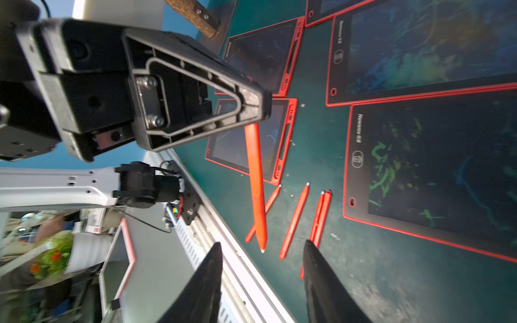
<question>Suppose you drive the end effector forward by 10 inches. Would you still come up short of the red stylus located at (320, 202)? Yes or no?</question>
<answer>No.</answer>
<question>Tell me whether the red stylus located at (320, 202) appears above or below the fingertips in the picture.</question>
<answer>Above.</answer>
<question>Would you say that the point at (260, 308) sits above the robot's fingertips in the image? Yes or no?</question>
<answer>No.</answer>
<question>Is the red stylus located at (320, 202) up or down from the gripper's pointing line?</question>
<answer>Down.</answer>
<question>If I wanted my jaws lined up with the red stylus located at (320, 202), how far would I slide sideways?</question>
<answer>3 inches right.</answer>
